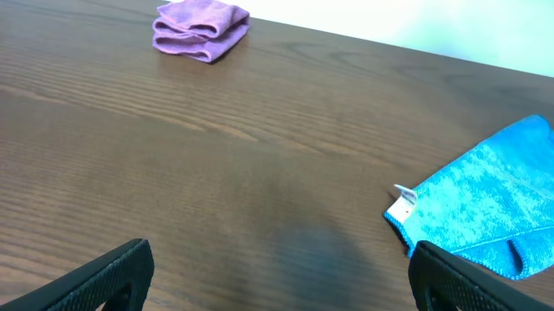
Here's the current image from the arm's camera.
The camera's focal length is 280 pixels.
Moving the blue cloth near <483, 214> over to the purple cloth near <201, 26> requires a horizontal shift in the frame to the left.
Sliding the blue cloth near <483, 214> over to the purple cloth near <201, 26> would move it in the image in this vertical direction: up.
